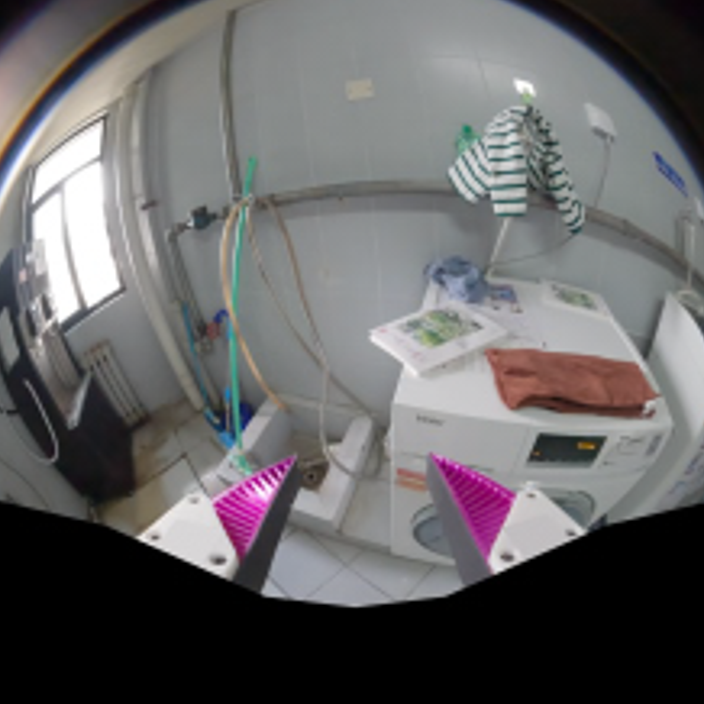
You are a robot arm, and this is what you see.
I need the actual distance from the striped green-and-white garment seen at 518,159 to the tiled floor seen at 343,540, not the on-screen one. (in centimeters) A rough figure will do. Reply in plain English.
The real-world distance between the striped green-and-white garment seen at 518,159 and the tiled floor seen at 343,540 is approximately 141 cm.
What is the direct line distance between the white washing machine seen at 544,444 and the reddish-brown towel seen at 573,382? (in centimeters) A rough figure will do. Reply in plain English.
Going straight from the white washing machine seen at 544,444 to the reddish-brown towel seen at 573,382 covers 11 cm.
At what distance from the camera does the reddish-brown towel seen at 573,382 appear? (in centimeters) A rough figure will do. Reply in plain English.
The reddish-brown towel seen at 573,382 sits 35 cm from the camera.
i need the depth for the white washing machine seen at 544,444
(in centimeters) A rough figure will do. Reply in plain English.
Measured from the camera, the white washing machine seen at 544,444 is 33 cm away.
